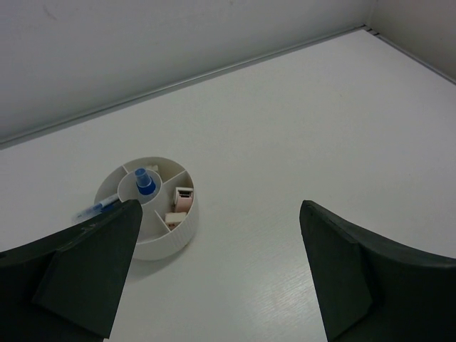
**Question:** will need to grip the blue-capped bottle located at [146, 187], how wide is it
A rough figure will do. Reply in plain English.
**Answer:** Just about 2 centimetres.

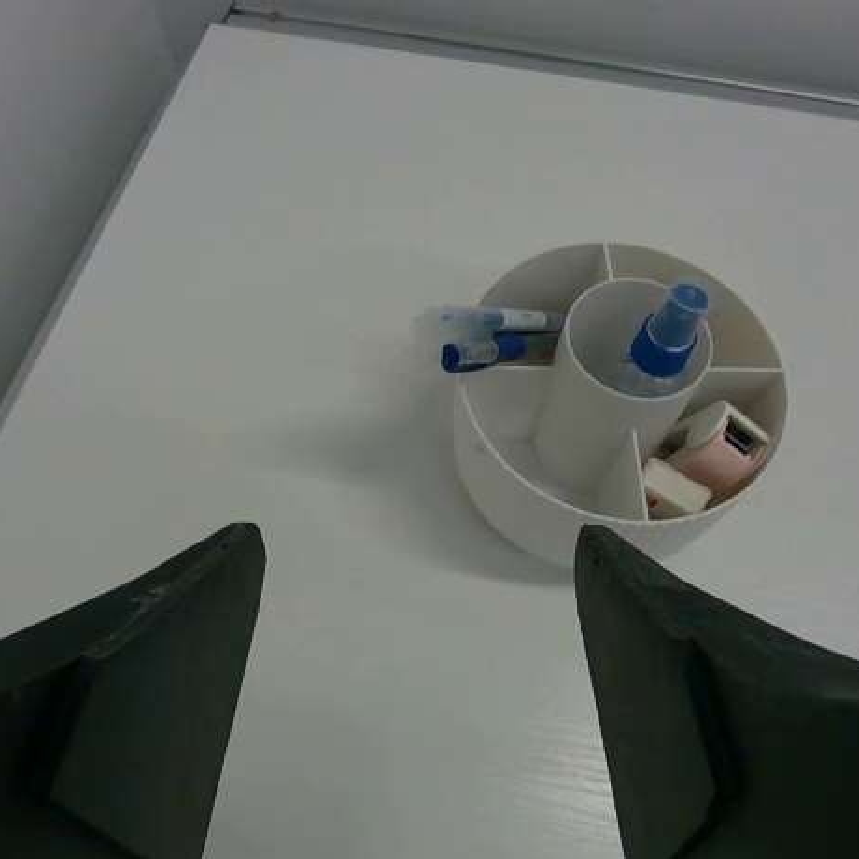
**Question:** will need to grip the small blue-capped bottle located at [652, 368], how wide is it
A rough figure will do. Reply in plain English.
**Answer:** Just about 2 centimetres.

